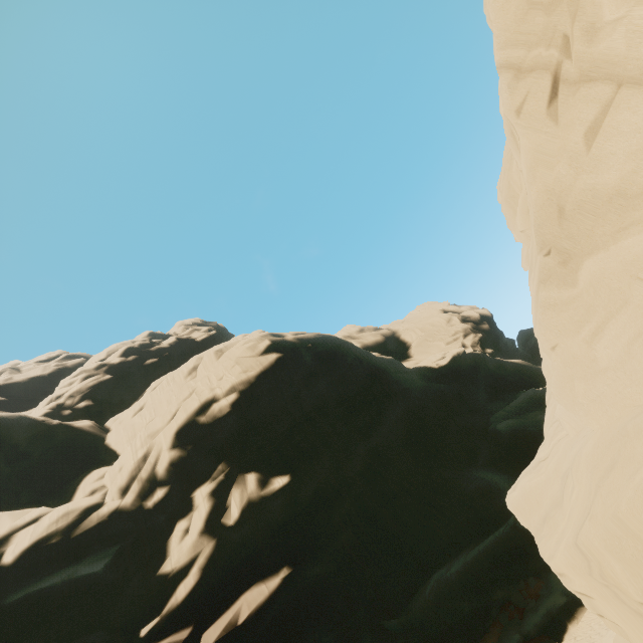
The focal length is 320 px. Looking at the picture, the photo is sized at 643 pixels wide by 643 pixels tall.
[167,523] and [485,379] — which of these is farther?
[485,379]

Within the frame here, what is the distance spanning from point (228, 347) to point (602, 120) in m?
38.9

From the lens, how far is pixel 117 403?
152ft

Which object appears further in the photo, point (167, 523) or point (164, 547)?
point (167, 523)

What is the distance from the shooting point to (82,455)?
35750 mm

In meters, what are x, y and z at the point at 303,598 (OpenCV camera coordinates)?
(-1.28, 20.19, 23.45)

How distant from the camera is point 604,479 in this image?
774 centimetres

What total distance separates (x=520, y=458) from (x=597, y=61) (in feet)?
124

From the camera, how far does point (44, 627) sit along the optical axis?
21.4 m

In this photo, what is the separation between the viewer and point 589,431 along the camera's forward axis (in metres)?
9.77

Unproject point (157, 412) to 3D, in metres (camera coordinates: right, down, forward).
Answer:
(-18.81, 10.41, 36.81)

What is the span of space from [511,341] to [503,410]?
43.0 metres

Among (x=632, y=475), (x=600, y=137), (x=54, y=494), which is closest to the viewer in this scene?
(x=632, y=475)

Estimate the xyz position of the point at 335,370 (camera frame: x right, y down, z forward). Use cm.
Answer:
(173, 623, 4109)

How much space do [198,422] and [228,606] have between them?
13845 mm

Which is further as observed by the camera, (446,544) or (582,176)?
(446,544)

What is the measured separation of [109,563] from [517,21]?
41.1m

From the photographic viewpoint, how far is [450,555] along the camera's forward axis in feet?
82.1

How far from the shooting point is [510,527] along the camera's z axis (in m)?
30.2

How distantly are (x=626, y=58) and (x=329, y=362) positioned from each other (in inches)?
1393

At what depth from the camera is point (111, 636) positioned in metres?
20.2

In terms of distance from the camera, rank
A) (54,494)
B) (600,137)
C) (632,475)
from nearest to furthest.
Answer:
(632,475), (600,137), (54,494)

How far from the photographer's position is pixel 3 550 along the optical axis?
23797 millimetres
